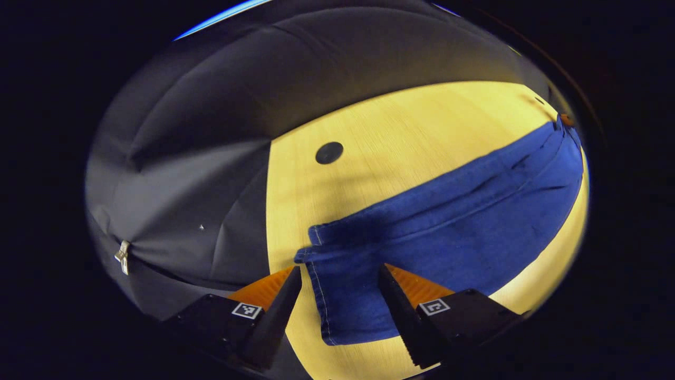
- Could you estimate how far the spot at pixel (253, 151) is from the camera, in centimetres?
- The camera is 35.2 cm from the spot at pixel (253, 151).
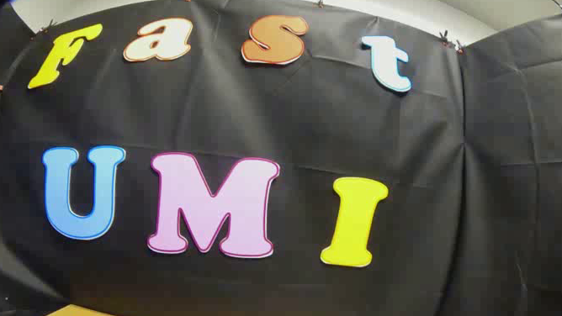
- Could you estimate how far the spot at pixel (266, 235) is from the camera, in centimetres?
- The camera is 74.1 cm from the spot at pixel (266, 235).
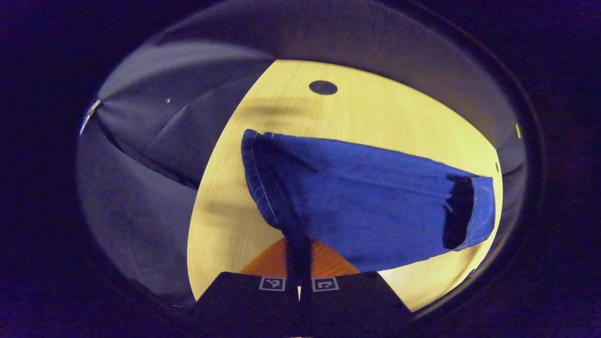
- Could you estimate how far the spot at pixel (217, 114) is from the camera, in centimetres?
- The camera is 31.1 cm from the spot at pixel (217, 114).
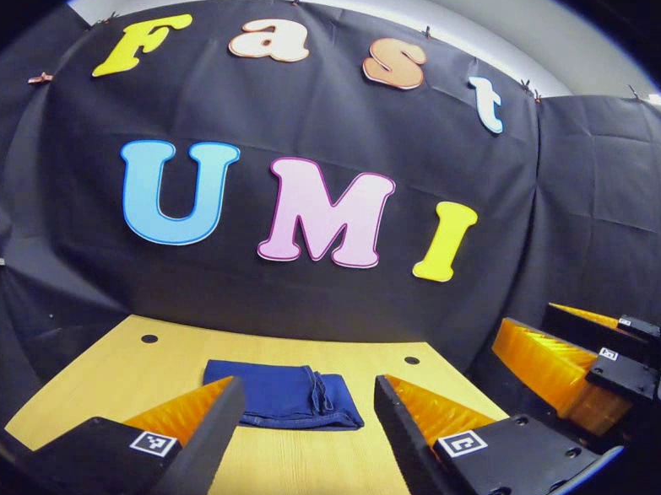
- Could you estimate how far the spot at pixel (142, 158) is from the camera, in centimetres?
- The camera is 56.6 cm from the spot at pixel (142, 158).
